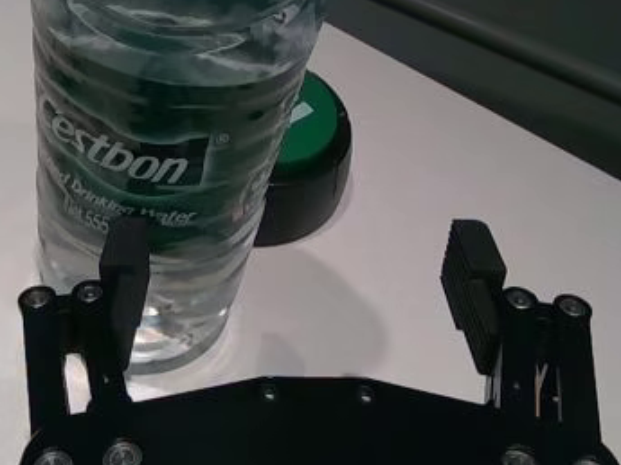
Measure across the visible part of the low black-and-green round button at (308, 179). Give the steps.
Actual size ≈ 6.3 cm
Opposite edges: (289, 241), (335, 95)
Apparent size = √((335 - 289)² + (241 - 95)²) = 153 px
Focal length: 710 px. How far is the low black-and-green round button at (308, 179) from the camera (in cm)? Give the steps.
Distance from the camera = focal length · actual size / apparent size = 710 · 6.3 / 153 = 29.2 cm
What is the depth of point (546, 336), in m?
0.138
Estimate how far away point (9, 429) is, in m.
0.211
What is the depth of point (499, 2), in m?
0.579
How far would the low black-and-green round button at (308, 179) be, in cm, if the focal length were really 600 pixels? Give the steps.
Distance from the camera = focal length · actual size / apparent size = 600 · 6.3 / 153 = 24.7 cm
